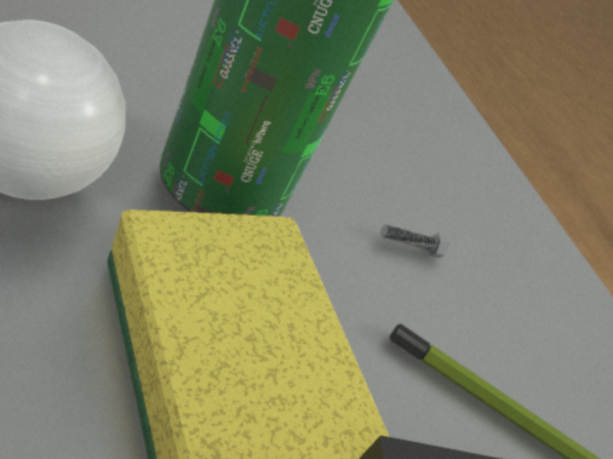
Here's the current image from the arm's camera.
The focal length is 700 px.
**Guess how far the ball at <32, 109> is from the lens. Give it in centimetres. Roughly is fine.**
20

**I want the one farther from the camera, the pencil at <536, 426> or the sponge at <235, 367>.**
pencil

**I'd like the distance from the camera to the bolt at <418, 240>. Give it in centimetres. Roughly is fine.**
30

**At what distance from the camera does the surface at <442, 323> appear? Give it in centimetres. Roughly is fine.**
28

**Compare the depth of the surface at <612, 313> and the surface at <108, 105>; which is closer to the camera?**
surface at <108, 105>

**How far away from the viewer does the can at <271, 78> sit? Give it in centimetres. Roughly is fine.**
22

